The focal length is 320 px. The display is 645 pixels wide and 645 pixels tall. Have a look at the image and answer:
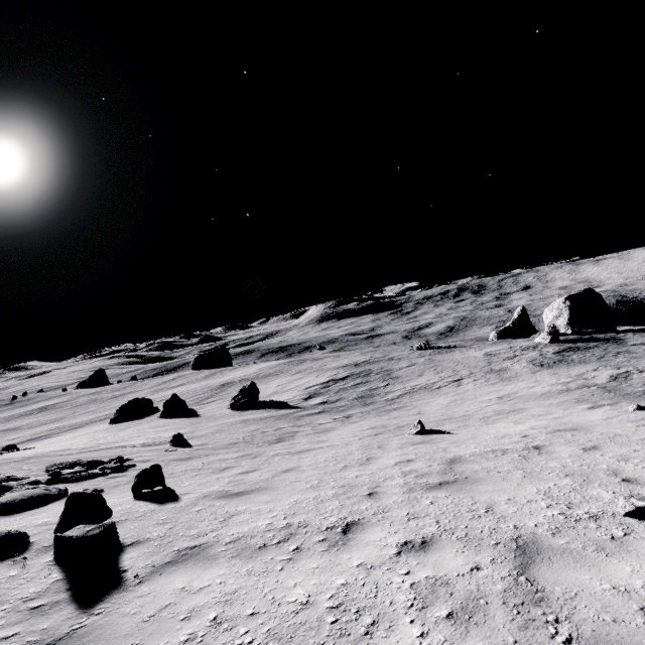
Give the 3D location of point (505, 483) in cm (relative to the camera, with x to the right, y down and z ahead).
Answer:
(327, 287, 577)

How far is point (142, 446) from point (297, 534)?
1375 centimetres

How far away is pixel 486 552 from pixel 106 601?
410 cm

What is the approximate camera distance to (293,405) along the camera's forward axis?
25234 millimetres

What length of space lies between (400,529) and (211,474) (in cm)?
619

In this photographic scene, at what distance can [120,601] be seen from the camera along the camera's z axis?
3.37m

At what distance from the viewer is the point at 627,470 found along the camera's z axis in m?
5.65

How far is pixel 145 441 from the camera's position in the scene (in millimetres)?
16703

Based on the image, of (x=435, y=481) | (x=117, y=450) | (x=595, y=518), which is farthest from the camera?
(x=117, y=450)

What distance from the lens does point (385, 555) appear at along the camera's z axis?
371cm

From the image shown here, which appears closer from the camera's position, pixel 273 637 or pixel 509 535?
pixel 273 637

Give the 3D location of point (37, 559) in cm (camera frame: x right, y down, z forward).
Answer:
(-382, 319, 433)

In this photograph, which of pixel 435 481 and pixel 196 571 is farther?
pixel 435 481

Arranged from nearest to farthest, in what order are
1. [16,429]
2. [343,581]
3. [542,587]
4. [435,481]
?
[542,587]
[343,581]
[435,481]
[16,429]

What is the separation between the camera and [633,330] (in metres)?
40.5

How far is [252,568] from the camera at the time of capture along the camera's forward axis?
12.3 ft

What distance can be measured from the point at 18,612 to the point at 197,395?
1791 inches

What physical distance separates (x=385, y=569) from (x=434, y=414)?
1298 centimetres

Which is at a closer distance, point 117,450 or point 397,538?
point 397,538

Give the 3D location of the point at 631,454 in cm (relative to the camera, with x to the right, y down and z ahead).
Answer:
(621, 265, 649)

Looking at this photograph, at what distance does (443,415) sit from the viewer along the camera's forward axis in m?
14.9

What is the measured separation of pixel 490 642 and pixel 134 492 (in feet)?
25.7

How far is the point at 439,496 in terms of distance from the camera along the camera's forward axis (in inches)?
215
